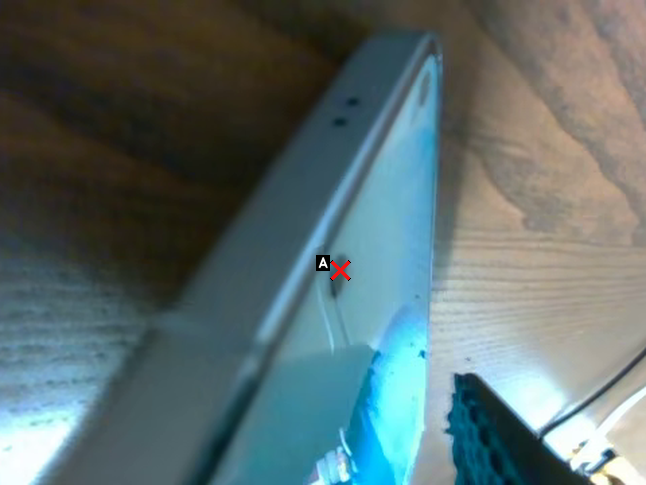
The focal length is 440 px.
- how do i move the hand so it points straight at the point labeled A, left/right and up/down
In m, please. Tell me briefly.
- That's 0.003 m to the left and 0.043 m up.
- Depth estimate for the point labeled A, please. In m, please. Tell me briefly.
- It's about 0.059 m away.
